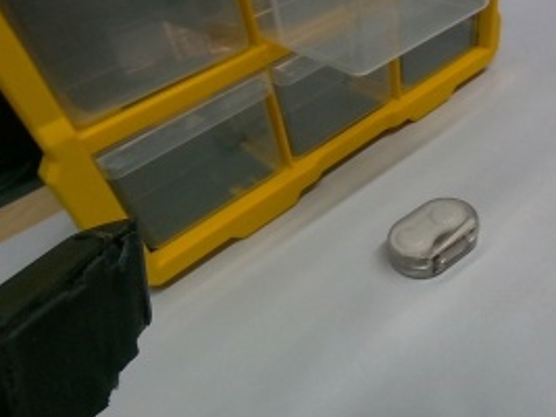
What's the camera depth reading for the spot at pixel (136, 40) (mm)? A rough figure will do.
250 mm
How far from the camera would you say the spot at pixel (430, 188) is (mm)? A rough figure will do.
327 mm
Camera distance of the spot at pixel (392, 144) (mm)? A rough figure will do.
378 mm
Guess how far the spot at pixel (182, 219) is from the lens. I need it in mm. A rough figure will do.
307 mm
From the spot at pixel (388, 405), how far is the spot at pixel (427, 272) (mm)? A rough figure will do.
84 mm
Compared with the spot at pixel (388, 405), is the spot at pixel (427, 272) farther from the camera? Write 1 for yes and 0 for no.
1
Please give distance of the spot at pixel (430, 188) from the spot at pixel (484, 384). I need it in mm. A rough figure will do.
154 mm
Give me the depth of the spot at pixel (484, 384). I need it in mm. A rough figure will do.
213 mm
